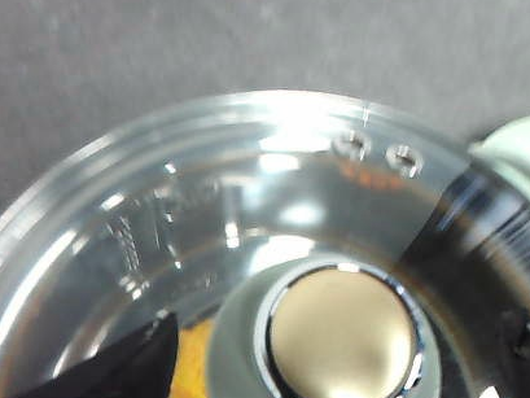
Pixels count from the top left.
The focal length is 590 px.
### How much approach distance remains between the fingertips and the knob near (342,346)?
About 1.9 centimetres

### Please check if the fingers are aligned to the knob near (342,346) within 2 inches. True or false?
True

